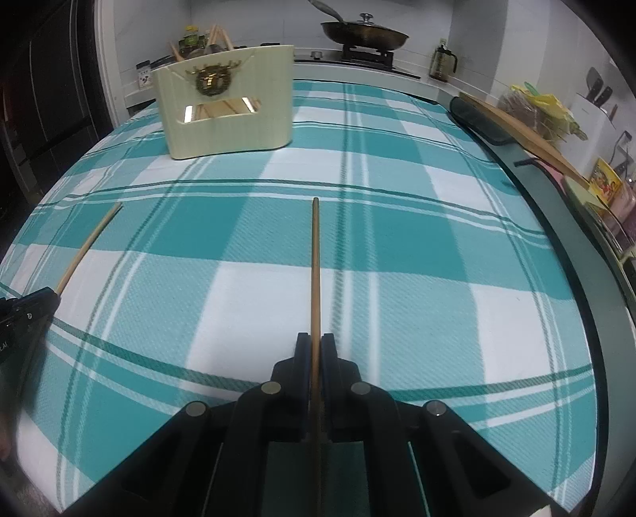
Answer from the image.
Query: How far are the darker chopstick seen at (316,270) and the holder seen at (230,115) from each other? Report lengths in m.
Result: 0.199 m
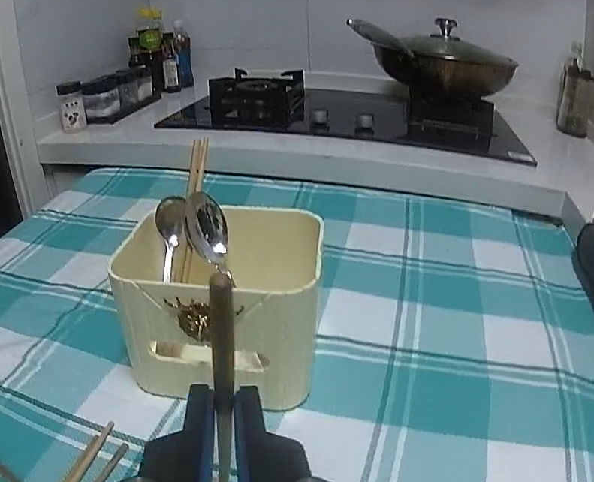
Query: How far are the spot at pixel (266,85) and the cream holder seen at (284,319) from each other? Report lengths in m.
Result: 0.847 m
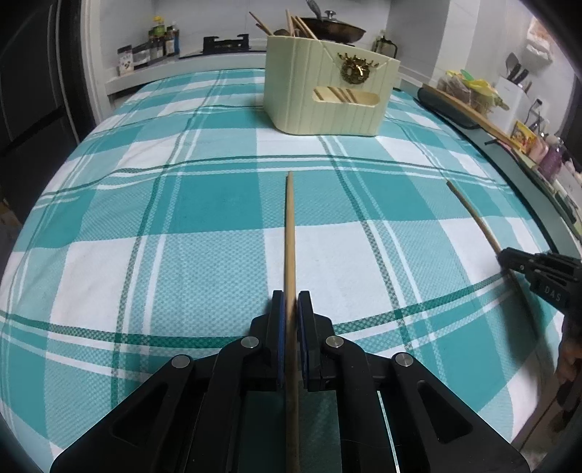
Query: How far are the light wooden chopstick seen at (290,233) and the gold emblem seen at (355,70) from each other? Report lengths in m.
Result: 0.209 m
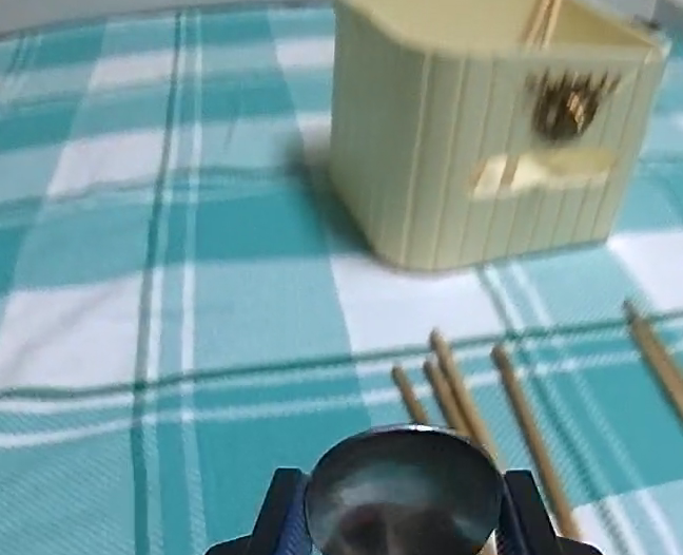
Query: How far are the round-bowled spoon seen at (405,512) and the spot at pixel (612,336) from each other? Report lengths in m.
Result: 0.245 m
